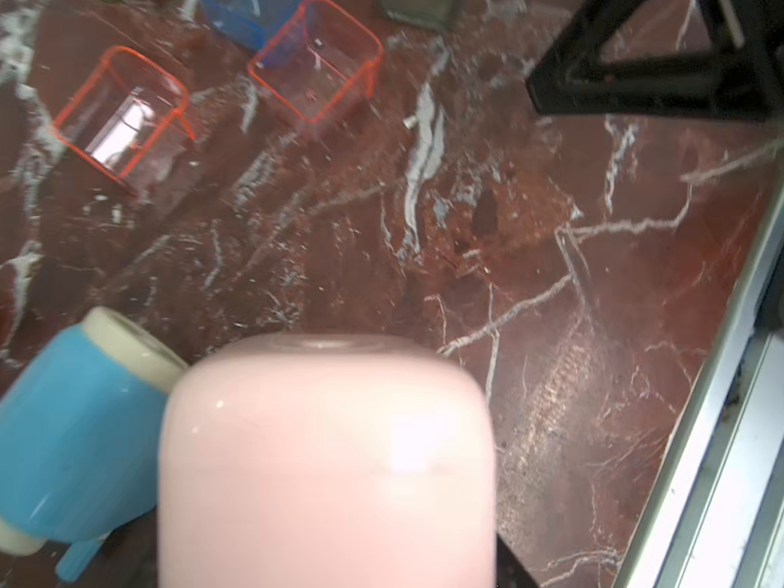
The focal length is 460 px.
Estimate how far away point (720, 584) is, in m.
0.214
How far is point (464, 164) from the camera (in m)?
0.273
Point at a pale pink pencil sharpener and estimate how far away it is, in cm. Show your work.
Location: (328, 506)
Opposite edges: (158, 511), (494, 511)
Size in the image = 494 - 158 = 336 px
True size ≈ 5.4 cm
Distance = focal length * true size / size in the image = 460 * 5.4 / 336 = 7.4 cm
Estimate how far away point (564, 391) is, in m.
0.238
